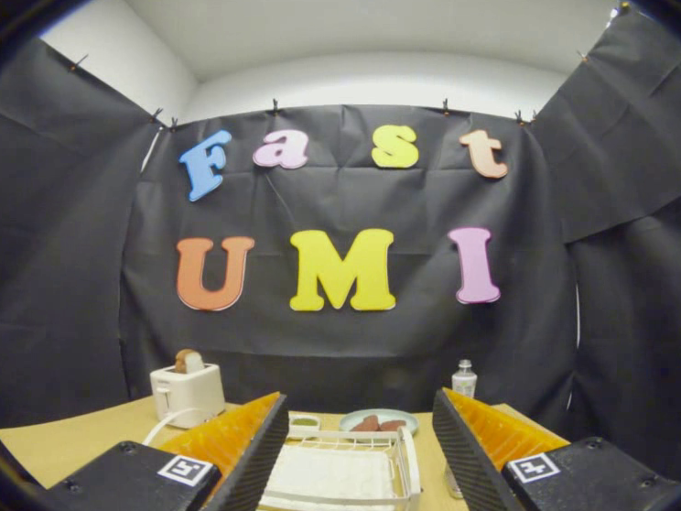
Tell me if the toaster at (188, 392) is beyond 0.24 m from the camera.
Yep.
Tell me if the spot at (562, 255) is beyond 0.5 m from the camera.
Yep.
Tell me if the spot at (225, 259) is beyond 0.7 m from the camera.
Yep.
